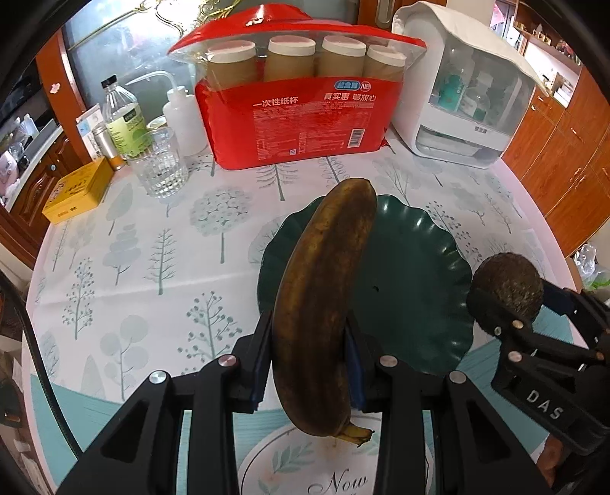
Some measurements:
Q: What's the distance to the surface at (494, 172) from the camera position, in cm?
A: Close to 38 cm.
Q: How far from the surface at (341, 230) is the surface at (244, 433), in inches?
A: About 8 in apart.
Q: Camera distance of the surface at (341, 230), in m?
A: Depth: 0.11 m.
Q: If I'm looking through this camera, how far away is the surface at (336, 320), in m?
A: 0.10 m.
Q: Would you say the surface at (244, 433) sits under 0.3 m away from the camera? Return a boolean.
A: True
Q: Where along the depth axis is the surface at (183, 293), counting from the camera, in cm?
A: Maybe 23 cm.
